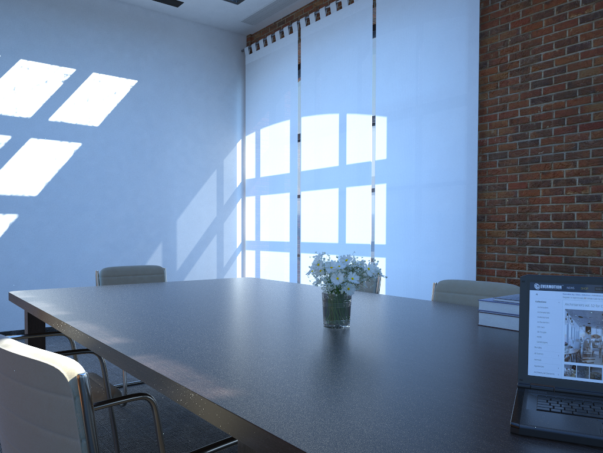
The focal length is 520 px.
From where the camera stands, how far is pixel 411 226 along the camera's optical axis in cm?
506

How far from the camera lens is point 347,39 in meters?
5.73

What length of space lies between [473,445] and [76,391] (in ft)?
2.61

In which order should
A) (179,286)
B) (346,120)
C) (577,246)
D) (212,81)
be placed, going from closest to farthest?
(179,286), (577,246), (346,120), (212,81)

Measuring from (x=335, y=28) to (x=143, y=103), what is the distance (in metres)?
2.57

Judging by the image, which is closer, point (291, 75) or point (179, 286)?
point (179, 286)

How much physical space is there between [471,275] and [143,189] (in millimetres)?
4179

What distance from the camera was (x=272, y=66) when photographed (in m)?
6.86

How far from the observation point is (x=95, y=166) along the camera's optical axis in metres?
6.26

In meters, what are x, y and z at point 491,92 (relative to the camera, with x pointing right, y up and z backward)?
(1.62, 1.32, -4.46)

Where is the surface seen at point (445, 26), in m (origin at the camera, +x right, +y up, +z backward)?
(1.30, 1.99, -4.72)

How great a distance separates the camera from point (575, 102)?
3.91 metres

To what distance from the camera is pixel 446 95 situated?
15.5 ft

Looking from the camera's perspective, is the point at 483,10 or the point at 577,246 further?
the point at 483,10

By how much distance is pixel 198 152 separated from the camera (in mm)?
7081

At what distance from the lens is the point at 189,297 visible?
9.92 feet

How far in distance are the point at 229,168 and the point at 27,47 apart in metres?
2.81

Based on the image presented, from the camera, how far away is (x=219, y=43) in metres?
7.24

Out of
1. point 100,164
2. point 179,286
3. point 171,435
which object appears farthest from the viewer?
point 100,164

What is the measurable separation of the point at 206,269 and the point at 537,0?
496 centimetres

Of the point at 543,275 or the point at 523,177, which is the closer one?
the point at 543,275

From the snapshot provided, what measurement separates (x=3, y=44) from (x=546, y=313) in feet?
20.6

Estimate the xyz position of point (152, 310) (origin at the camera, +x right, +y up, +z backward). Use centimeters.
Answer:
(-72, -31, -252)
